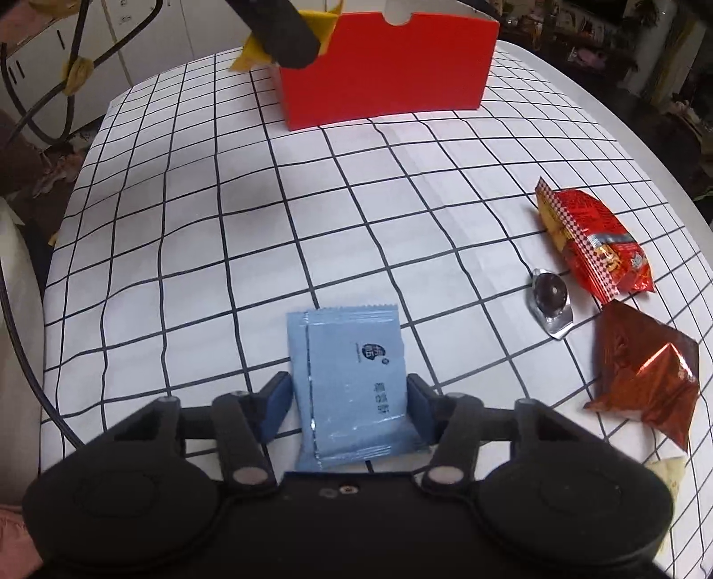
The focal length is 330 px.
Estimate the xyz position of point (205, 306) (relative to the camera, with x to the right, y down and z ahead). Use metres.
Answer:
(-0.087, 0.001, 0.187)

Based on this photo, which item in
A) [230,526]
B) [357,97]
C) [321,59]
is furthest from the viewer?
[357,97]

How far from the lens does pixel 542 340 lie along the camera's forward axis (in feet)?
0.591

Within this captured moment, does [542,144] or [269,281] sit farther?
[542,144]

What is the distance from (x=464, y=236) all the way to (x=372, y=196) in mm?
70

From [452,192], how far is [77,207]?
0.344 m

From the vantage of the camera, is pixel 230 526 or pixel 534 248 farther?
pixel 534 248

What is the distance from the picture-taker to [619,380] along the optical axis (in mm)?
140

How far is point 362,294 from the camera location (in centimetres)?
19.2

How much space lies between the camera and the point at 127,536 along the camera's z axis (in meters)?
0.034

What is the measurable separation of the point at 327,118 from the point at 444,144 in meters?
0.107

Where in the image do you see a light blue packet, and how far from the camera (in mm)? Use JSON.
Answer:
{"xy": [352, 379], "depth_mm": 140}

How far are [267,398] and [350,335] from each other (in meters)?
0.053

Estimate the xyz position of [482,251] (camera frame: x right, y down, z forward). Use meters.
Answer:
(0.089, -0.036, 0.208)

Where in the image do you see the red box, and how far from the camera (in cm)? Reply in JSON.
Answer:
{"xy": [388, 71], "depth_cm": 23.5}

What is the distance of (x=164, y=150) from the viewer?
26.1cm

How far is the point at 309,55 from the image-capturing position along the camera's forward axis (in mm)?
97

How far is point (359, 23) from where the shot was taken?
0.188 m

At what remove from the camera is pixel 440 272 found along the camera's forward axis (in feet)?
0.656
